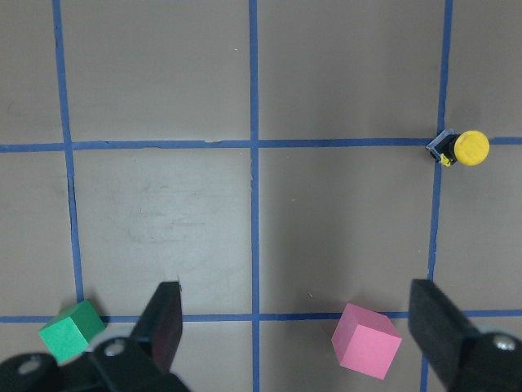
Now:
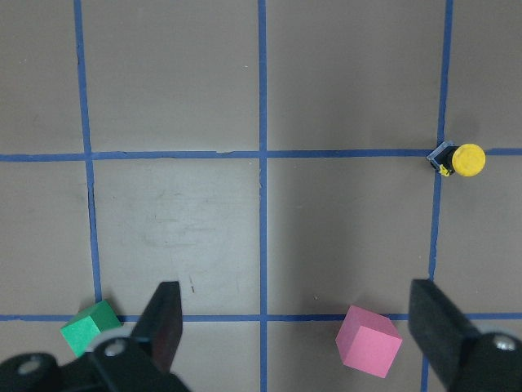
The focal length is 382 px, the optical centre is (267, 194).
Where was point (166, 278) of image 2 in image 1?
[152, 275]
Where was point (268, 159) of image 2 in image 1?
[260, 149]
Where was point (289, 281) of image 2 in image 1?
[282, 278]
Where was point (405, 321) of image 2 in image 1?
[405, 319]
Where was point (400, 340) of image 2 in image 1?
[399, 340]
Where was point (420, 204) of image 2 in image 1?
[419, 196]
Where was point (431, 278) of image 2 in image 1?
[430, 275]
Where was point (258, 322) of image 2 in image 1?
[249, 322]
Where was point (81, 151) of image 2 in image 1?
[61, 141]
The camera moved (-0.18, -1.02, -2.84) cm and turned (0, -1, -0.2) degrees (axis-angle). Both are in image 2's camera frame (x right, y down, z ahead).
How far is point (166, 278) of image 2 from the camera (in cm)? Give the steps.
Match in image 1: (152, 275)
Lens distortion: small
Corrected for the turn = (152, 275) rotated by (0, 1, 0.2) degrees = (159, 274)
Parallax in x = 159 - 166 = -7 px, too small to triangulate
Depth ≈ 54.5 cm
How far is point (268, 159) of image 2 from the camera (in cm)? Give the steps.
Match in image 1: (260, 149)
Lens distortion: small
Corrected for the turn = (260, 149) rotated by (0, 1, 0.2) degrees = (267, 149)
Parallax in y = 149 - 159 = -10 px
Pixels from centre = 149 - 194 = -45 px
Depth = (focal length * move down - pixels from centre * move ahead) / parallax = (382 * (-1.02) - (-45) * (-2.84)) / (-10) = (-389.64 - 127.8) / (-10) = -517.44 / (-10) = 51.7 cm
